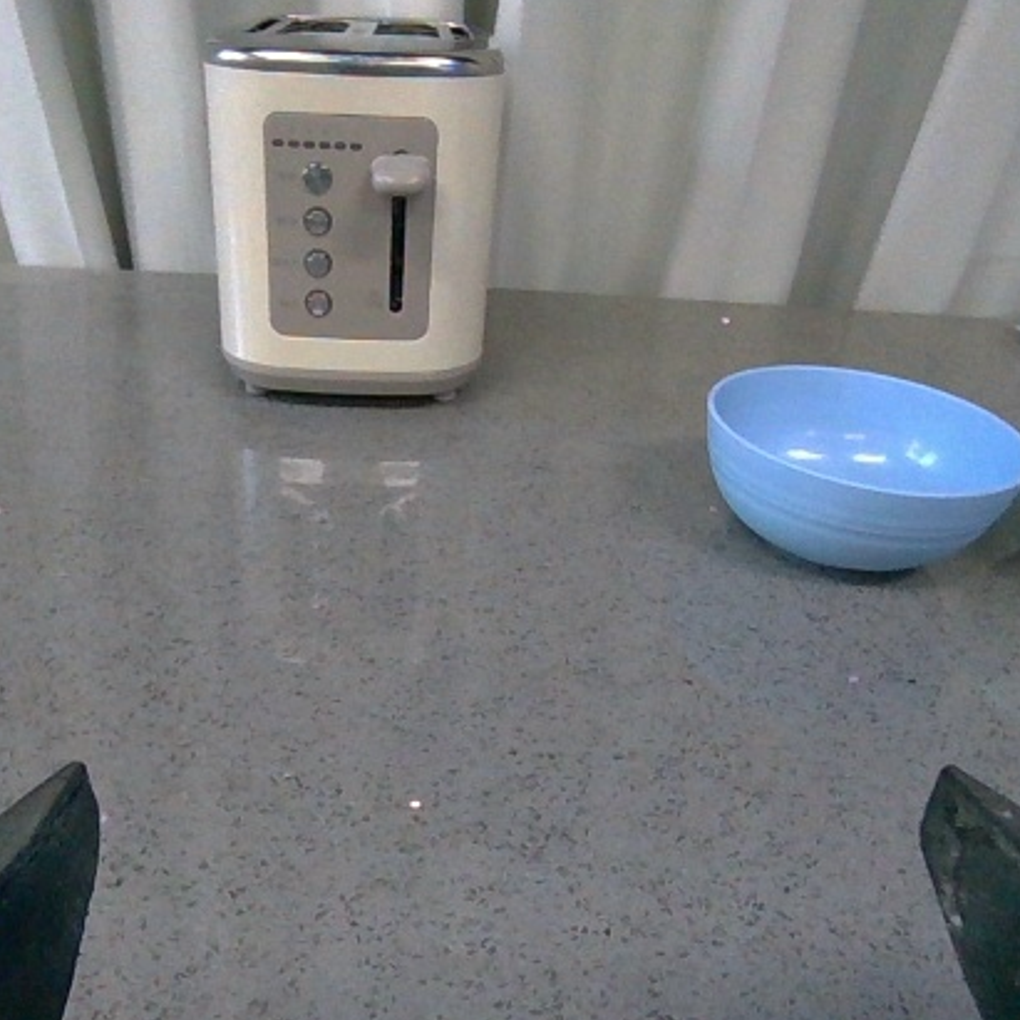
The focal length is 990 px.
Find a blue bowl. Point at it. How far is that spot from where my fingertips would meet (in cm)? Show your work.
Where the fingertips would meet: at (495, 801), depth ≈ 10.2 cm
Blue bowl: at (902, 460), depth ≈ 46.1 cm
Forward = object depth - fingertip depth = 46.1 - 10.2 = 35.9 cm
Right of the fingertips ≈ 22.2 cm
Down from the fingertips ≈ -8.3 cm
Total distance = sqrt(forward^2 + right^2 + down^2) = sqrt(35.9^2 + 22.2^2 + (-8.3)^2) = 43.0 cm
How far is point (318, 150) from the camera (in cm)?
47.6
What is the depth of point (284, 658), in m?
0.36
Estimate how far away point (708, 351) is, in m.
0.68
